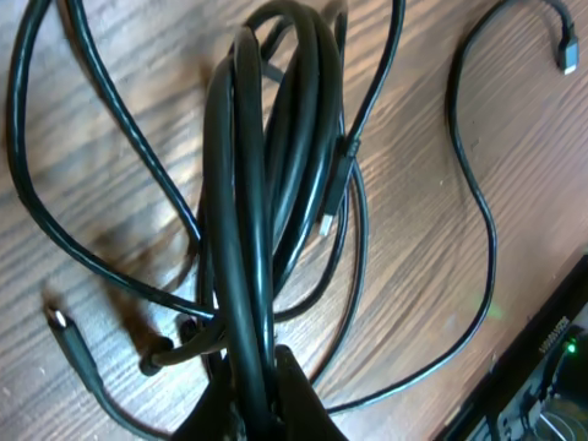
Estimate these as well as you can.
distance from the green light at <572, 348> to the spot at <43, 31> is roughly 17.7 in
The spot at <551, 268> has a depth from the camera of 15.5 in.
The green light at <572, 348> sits 14.6 in from the camera.
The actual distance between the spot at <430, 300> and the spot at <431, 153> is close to 4.2 in.
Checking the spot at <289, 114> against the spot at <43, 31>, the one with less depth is the spot at <289, 114>.
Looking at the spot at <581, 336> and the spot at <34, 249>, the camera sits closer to the spot at <34, 249>.
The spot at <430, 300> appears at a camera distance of 11.3 in.
